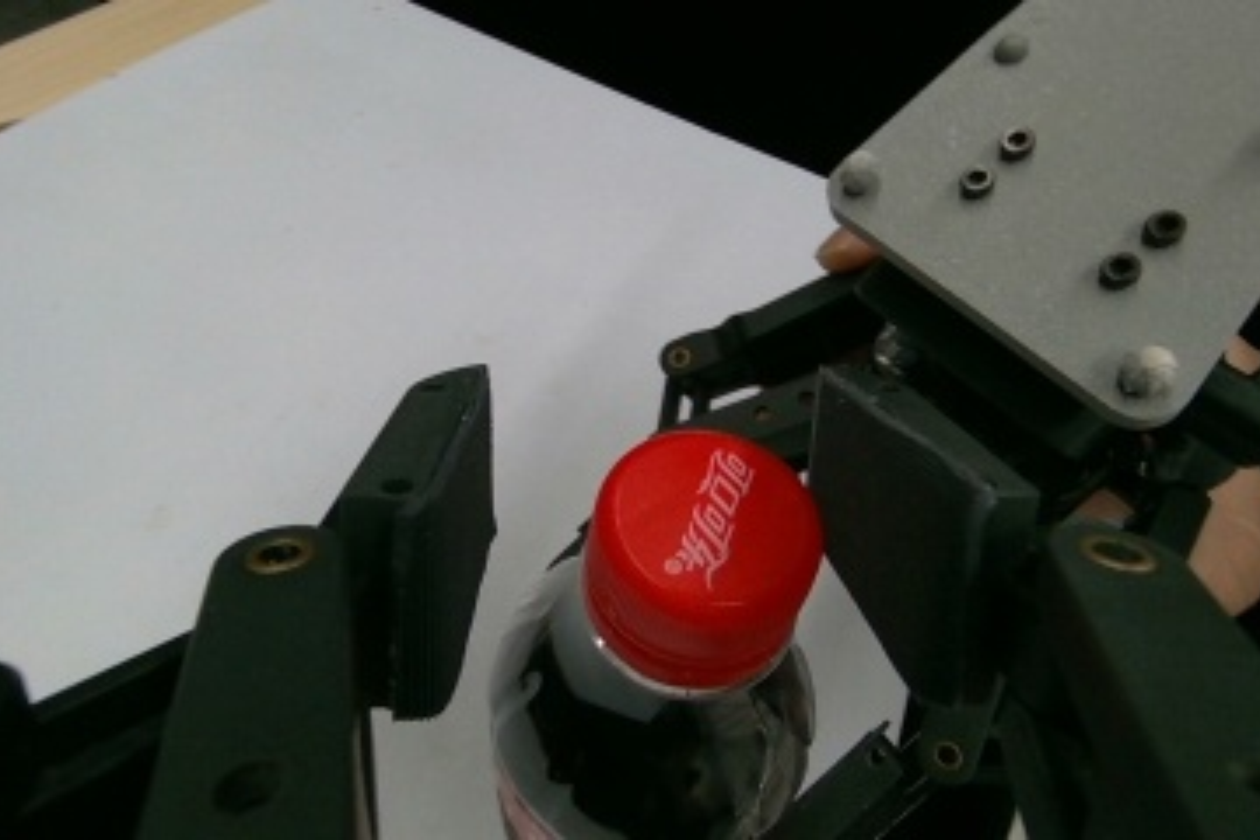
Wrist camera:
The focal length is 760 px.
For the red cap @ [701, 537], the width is 0.031 metres.
